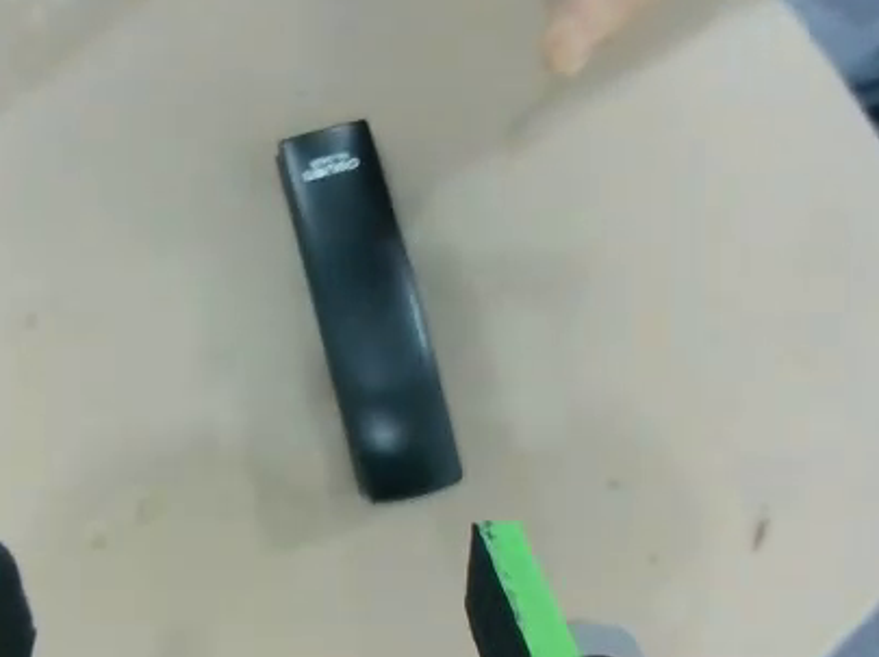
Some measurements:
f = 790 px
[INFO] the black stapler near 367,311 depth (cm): 21.4
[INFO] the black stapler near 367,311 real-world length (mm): 108
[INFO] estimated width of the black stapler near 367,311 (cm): 2.9
